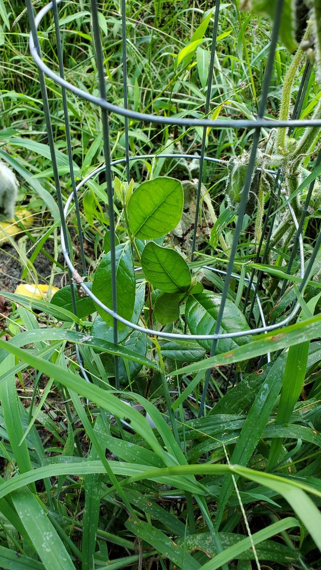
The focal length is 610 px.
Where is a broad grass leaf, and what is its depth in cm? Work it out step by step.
Pixel: (253, 425)
Opposite edges: (216, 523), (285, 352)
Span in pixels = sqrt((285 - 216)^2 + (523 - 352)^2) = 184 px
Physical span: about 18.2 cm
Depth = focal length * physical span / span in pixels = 610 * 18.2 / 184 = 60.3 cm
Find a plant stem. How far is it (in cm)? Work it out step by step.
Pixel: (138, 257)
Opposite edges: (124, 204), (152, 327)
Span in pixels = sqrt((152 - 124)^2 + (327 - 204)^2) = 126 px
Physical span: about 12.6 cm
Depth = focal length * physical span / span in pixels = 610 * 12.6 / 126 = 61.0 cm
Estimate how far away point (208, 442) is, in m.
0.628
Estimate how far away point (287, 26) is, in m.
0.438
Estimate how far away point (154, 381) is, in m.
0.697
